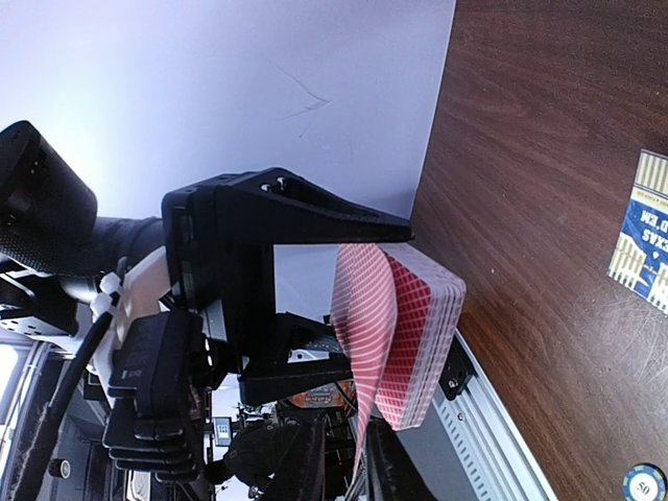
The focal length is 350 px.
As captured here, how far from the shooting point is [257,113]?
18.55 inches

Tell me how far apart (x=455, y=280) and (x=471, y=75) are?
35.4cm

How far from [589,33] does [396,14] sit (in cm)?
28.8

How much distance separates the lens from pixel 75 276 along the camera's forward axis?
0.153 meters

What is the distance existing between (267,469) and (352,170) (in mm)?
2552

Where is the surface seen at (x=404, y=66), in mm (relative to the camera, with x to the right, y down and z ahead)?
(95, -263, 462)

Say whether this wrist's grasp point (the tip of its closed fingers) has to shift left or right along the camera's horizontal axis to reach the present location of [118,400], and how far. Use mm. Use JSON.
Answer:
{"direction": "left", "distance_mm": 59}

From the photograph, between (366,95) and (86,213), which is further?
(366,95)

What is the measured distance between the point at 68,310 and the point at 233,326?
0.132 metres

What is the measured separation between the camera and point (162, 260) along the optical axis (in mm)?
140

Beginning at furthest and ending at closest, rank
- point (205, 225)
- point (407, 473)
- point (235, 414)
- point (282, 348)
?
point (235, 414) > point (282, 348) > point (205, 225) > point (407, 473)

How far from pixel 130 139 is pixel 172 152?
70mm

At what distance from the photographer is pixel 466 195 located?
1.321ft

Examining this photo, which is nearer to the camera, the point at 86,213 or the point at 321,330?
the point at 86,213

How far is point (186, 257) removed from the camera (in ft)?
0.454

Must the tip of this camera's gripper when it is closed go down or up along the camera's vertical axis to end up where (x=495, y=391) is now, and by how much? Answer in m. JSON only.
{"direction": "down", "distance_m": 0.105}

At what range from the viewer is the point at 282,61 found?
1.420ft

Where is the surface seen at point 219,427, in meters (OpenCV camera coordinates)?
(-1.229, 1.846, 3.192)

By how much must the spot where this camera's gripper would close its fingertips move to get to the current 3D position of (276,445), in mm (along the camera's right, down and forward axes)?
(-504, 1518, 2411)

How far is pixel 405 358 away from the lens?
0.391ft

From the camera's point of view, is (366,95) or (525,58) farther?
(366,95)

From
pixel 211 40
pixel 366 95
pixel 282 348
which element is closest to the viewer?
pixel 282 348

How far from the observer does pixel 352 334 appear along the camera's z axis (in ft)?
0.545

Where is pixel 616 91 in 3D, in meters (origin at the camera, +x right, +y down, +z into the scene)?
(0.208, -0.117, 0.190)

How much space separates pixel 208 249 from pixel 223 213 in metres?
0.017

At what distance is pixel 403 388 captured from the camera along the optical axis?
0.120m

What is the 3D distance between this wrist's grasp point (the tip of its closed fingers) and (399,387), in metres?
0.037
